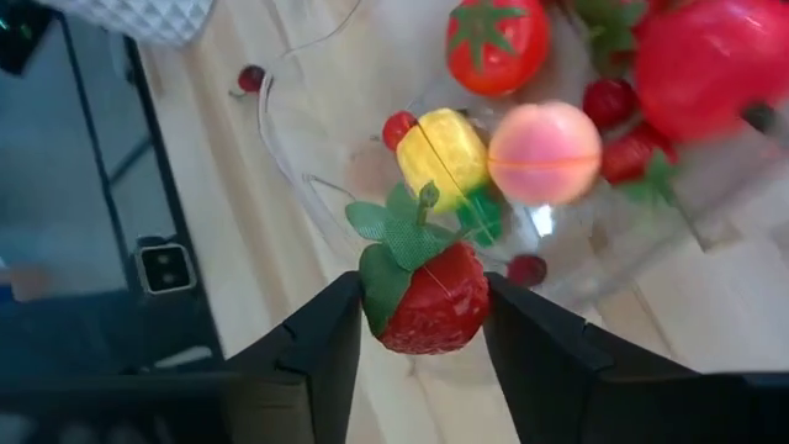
**Question:** Test: the peach width greater than 2.5 centimetres?
**Answer:** yes

**Question:** Please tell me the depth of the red toy strawberry at (421, 269) as seen from the camera. A rough figure will do. Spell it out.
**Answer:** nine centimetres

